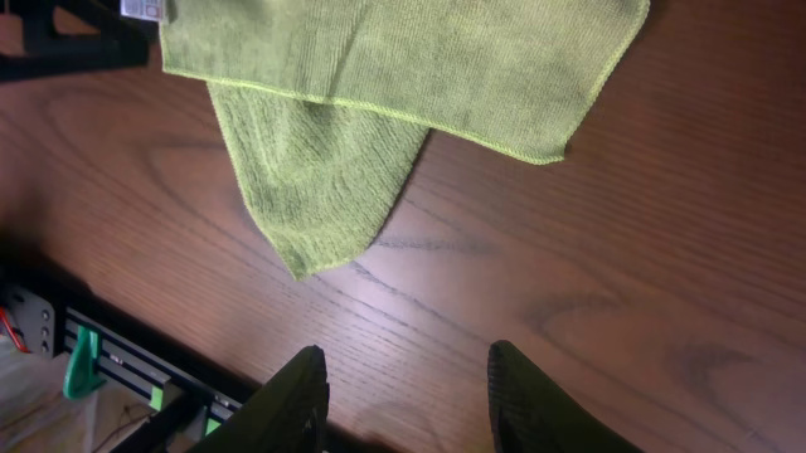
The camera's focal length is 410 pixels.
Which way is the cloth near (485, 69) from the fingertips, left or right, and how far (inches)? 1.9 in right.
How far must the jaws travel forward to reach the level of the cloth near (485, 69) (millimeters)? 178 mm.
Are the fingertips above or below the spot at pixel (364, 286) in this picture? Below.
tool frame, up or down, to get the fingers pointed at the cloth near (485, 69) Up.
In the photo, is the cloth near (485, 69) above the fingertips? Yes.
